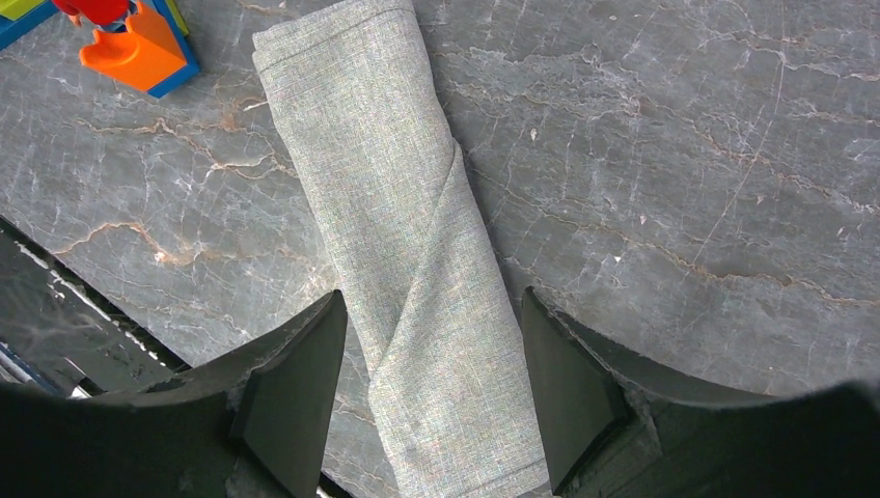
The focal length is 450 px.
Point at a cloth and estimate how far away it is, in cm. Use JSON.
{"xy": [340, 59], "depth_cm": 23.1}
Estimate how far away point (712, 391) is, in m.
0.07
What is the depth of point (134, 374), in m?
0.28
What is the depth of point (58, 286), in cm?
28.4
